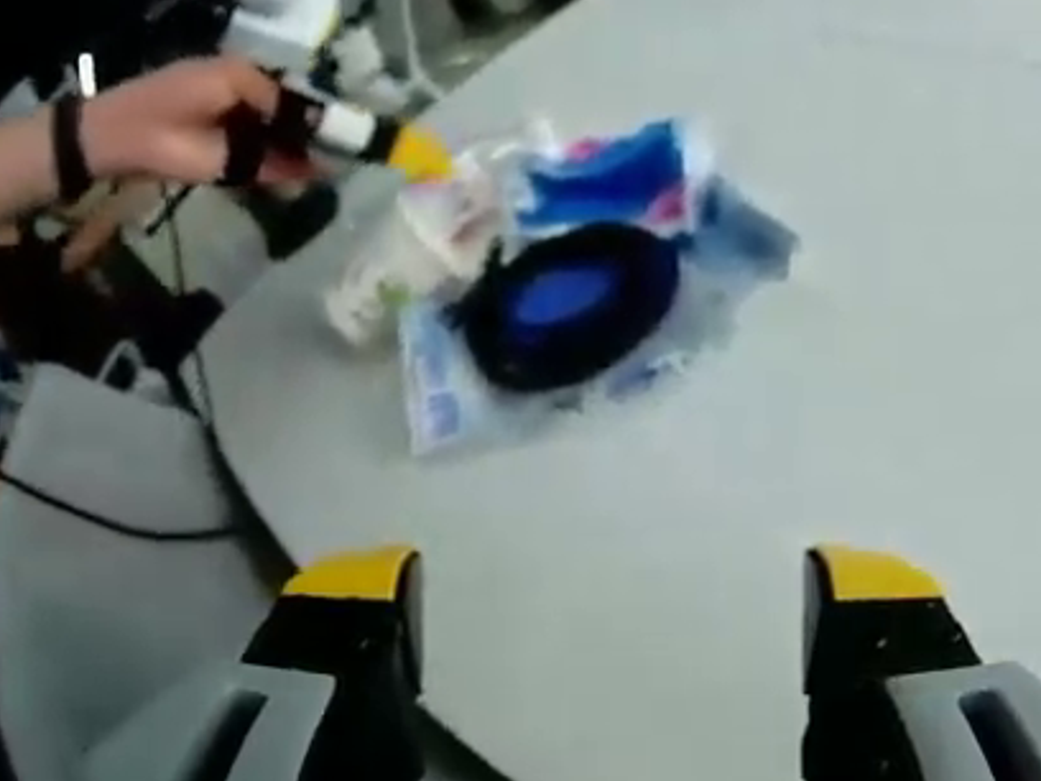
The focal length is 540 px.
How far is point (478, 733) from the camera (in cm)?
15.9
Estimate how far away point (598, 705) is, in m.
0.157
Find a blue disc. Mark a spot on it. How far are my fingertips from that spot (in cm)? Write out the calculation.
Where the fingertips would meet: pixel (637, 535), depth: about 12.8 cm
Blue disc: pixel (560, 294), depth: about 28.9 cm
Ahead = object depth - fingertip depth = 28.9 - 12.8 = 16.1 cm
Right of the fingertips: about -2.9 cm
Down from the fingertips: about -6.5 cm
Total distance = sqrt(ahead^2 + right^2 + down^2) = sqrt(16.1^2 + (-2.9)^2 + (-6.5)^2) = 17.6 cm
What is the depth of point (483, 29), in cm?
356.8
